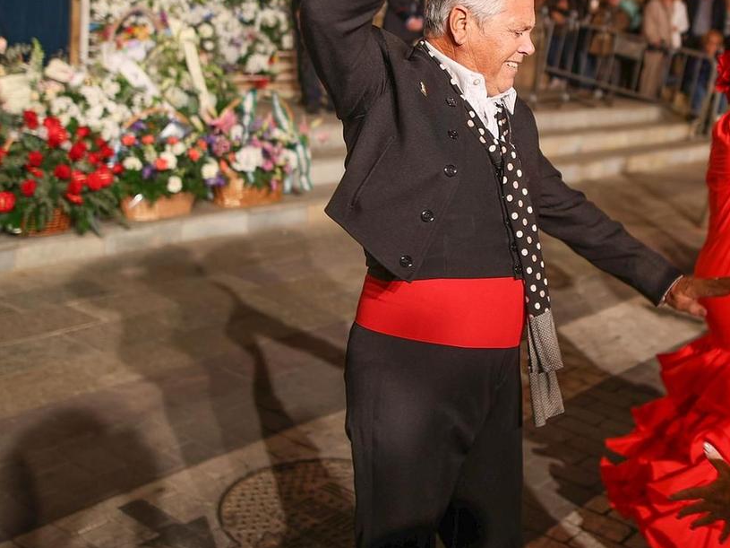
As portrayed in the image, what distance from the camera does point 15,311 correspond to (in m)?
6.23

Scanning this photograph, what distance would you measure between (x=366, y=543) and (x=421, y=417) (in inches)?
13.5

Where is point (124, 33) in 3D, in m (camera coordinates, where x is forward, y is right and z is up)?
(8.27, -1.99, 2.03)

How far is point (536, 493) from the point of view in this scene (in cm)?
446

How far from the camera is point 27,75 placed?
7.29 metres

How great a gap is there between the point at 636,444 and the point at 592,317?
8.78 feet

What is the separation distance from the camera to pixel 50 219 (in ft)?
23.8

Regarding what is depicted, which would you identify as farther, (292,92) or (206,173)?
(292,92)

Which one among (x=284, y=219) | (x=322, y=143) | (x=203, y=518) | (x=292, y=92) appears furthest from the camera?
(x=292, y=92)

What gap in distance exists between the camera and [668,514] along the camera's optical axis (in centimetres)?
389

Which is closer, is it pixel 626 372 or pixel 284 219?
pixel 626 372

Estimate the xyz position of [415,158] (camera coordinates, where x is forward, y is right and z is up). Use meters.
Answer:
(2.35, 0.13, 0.28)

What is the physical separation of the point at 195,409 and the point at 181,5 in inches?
265

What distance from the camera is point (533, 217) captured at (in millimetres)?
2632

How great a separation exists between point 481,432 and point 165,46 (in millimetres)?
6406

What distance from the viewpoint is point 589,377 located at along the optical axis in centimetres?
587

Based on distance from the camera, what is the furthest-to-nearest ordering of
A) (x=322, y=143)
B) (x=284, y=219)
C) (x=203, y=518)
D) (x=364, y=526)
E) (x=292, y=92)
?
(x=292, y=92) > (x=322, y=143) > (x=284, y=219) > (x=203, y=518) > (x=364, y=526)

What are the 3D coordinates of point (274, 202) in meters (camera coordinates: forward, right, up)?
(8.74, -0.78, 0.65)

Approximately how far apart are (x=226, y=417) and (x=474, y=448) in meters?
2.52

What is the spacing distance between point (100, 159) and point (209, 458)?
3504 mm

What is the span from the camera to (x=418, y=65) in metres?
2.40

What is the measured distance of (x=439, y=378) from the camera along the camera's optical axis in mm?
2500

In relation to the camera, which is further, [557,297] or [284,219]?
[284,219]
